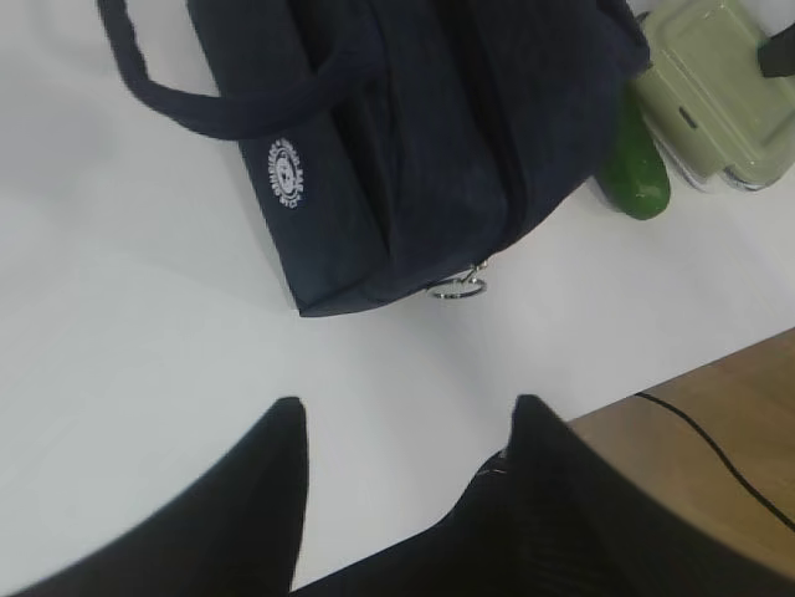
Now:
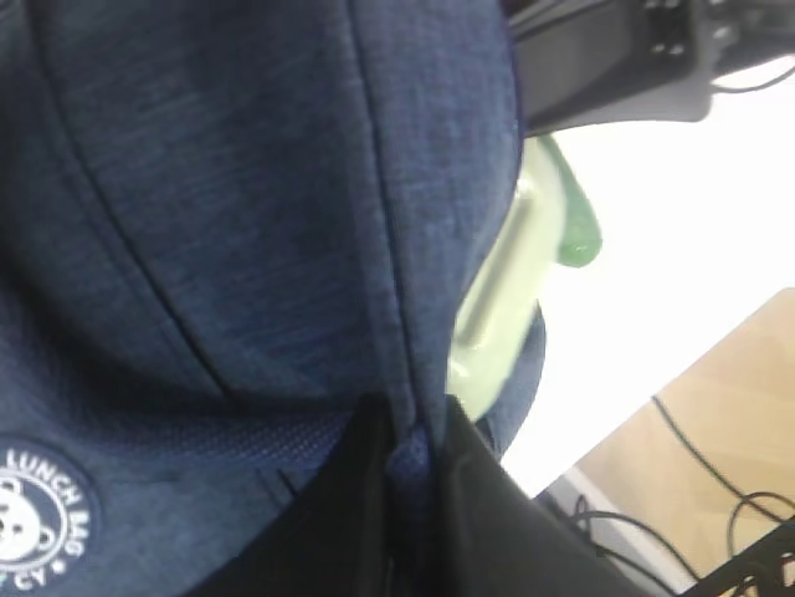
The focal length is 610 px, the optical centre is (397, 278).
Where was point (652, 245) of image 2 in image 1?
[727, 233]
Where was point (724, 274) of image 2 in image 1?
[792, 278]
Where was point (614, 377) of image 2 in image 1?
[682, 331]
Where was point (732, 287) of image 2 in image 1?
out of view
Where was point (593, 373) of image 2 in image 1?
[663, 321]
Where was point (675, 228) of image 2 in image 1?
[748, 225]
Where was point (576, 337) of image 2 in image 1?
[652, 285]
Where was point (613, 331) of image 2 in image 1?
[685, 291]
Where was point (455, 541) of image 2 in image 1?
on the gripper
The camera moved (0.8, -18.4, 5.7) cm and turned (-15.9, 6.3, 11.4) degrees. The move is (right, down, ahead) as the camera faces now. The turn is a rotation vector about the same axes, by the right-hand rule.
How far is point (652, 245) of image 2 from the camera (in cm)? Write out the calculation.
In image 1: (727, 233)
Lens distortion: small
Without the rotation = (727, 233) rotated by (15.9, -6.3, -11.4) degrees = (633, 1)
Disparity in y = 1 - 245 = -244 px
Pixels from centre = 1 - 278 = -277 px
Depth = (focal length * move down - pixels from centre * move ahead) / disparity = (610 * (-18.4) - (-277) * 5.7) / (-244) = (-11224 - (-1578.9)) / (-244) = -9645.1 / (-244) = 39.5 cm
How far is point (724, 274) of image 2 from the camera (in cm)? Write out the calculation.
In image 1: (792, 278)
Lens distortion: small
Without the rotation = (792, 278) rotated by (15.9, -6.3, -11.4) degrees = (697, 38)
Disparity in y = 38 - 274 = -236 px
Pixels from centre = 38 - 278 = -240 px
Depth = (focal length * move down - pixels from centre * move ahead) / disparity = (610 * (-18.4) - (-240) * 5.7) / (-236) = (-11224 - (-1368)) / (-236) = -9856 / (-236) = 41.8 cm
